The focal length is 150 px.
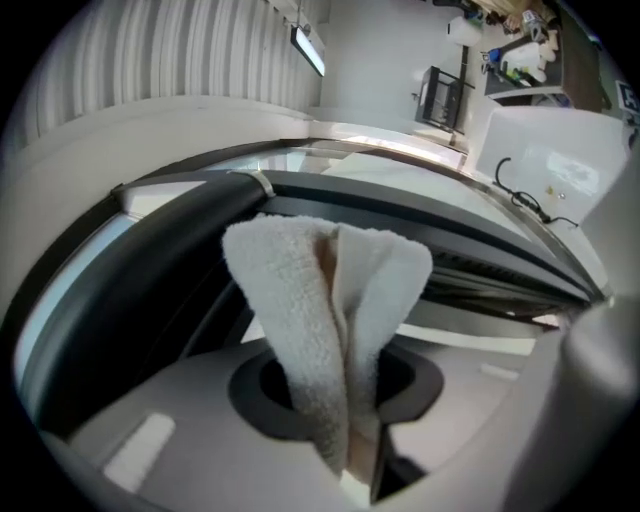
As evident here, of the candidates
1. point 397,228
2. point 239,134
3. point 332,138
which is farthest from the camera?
point 332,138

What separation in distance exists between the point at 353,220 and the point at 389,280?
62 mm

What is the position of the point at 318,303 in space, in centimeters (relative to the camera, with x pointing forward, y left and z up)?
(7.1, 0.3, -2.4)

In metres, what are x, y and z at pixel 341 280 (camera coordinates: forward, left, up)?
(0.080, -0.009, -0.014)

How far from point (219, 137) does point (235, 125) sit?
19.3cm

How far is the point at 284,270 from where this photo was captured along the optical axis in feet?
0.223

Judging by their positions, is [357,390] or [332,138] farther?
[332,138]

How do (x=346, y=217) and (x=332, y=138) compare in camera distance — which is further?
(x=332, y=138)

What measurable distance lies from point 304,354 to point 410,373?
0.051 m

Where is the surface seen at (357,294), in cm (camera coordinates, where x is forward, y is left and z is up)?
(8.3, -1.9, -2.3)

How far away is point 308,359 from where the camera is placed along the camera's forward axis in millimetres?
64

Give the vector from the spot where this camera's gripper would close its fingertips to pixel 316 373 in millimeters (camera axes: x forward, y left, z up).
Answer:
(-47, 12, -6)

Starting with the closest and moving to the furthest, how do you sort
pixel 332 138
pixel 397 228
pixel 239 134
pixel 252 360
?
pixel 252 360 < pixel 397 228 < pixel 239 134 < pixel 332 138

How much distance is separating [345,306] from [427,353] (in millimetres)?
51

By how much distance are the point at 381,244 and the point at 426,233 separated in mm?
59

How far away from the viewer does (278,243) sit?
2.71 inches

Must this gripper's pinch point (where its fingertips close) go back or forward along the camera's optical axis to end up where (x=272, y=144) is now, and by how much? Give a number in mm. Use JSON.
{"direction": "forward", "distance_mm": 1099}

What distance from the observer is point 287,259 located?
0.225 feet

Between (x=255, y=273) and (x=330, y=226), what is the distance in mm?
46

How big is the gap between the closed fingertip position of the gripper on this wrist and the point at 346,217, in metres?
0.085

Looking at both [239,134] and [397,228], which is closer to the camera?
[397,228]

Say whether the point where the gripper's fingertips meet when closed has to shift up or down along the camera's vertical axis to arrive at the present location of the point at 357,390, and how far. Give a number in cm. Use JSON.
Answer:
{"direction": "down", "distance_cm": 2.8}

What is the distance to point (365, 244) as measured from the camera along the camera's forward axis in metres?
0.081

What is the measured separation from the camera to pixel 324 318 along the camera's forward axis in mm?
71

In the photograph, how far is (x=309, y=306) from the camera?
69mm

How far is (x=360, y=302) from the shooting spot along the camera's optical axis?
3.26 inches

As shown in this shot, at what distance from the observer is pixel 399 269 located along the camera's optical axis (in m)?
0.077
